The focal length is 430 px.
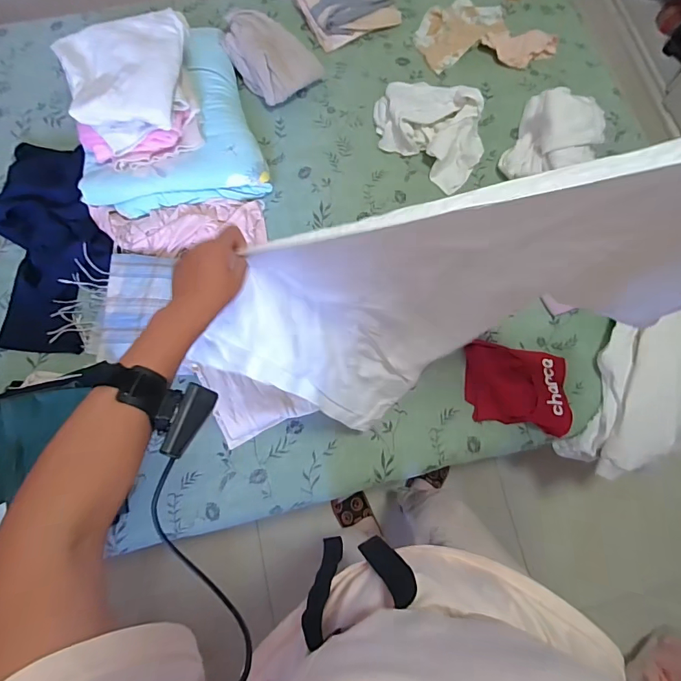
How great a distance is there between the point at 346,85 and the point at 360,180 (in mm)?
306

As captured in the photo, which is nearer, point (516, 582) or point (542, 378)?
point (516, 582)

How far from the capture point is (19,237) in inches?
40.08

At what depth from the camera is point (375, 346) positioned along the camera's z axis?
0.715 m

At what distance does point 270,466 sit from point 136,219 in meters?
0.671

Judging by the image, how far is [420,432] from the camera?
96.1cm

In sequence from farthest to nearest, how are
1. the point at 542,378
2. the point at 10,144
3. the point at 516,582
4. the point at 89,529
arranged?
the point at 10,144 > the point at 542,378 > the point at 516,582 > the point at 89,529

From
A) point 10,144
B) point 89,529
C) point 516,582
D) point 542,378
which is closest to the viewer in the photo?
point 89,529

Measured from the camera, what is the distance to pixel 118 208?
3.386 feet

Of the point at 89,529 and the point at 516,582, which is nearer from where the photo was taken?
the point at 89,529

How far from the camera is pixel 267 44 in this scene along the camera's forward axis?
1.107 m

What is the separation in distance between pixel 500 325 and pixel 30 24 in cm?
155.9

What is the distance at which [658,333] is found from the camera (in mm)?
938

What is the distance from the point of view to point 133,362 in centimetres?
37.9

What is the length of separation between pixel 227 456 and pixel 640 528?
1693 mm

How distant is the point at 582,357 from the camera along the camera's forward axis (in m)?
1.000

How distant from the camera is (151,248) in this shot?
1.016 m

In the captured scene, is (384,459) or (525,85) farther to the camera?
(525,85)

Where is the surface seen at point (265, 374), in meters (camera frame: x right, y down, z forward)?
(-0.114, 0.052, 0.648)

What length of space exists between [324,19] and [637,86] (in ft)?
4.358

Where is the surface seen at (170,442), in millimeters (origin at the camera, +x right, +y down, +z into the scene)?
(-155, 93, 388)

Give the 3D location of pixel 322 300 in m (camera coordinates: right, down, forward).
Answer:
(-0.026, -0.059, 0.618)

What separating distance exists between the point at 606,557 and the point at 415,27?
81.51 inches
